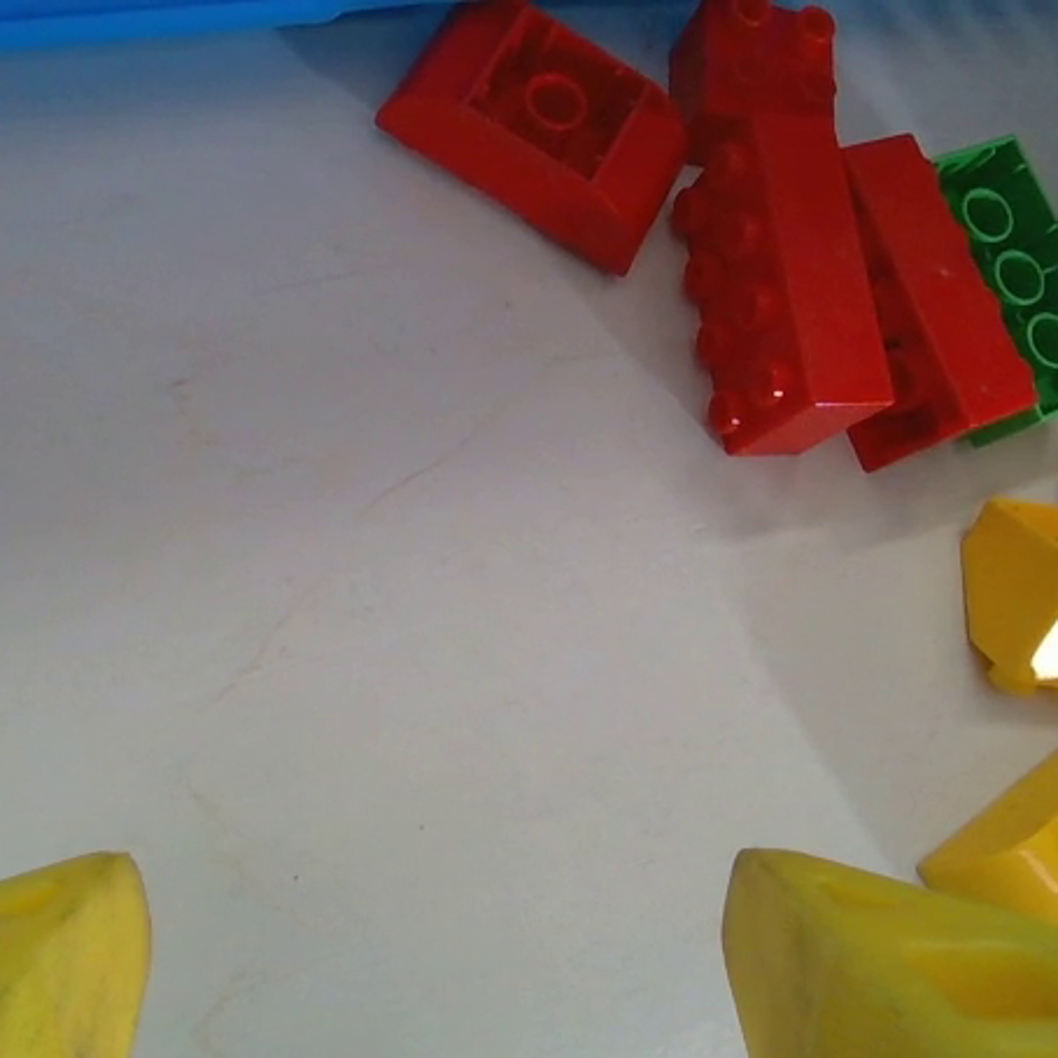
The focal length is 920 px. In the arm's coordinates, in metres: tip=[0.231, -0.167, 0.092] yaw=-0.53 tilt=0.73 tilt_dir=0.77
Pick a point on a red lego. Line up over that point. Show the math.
Red lego: at (516, 103)
Going straight down, the gripper lands at: (336, 853)
Error right in the picture ≈ 0.032 m
Error up in the picture ≈ 0.146 m
Picture right, in the arm's axes = (cos(yaw), sin(yaw)) = (cos(-0.53), sin(-0.53)) = (0.863, -0.506)
Picture up, in the arm's axes = (-sin(yaw), cos(yaw)) = (0.506, 0.863)
Move = error right * picture right + error up * picture up = 0.032 * (0.863, -0.506) + 0.146 * (0.506, 0.863) = (0.101, 0.110) m
Goal = tip + move = (0.231, -0.167) + (0.101, 0.110) = (0.332, -0.057) m
Distance to move = sqrt(0.101^2 + 0.110^2) = 0.149 m
Lined up before moving (within 0.02 m)? 0.149 >= 0.02, so no
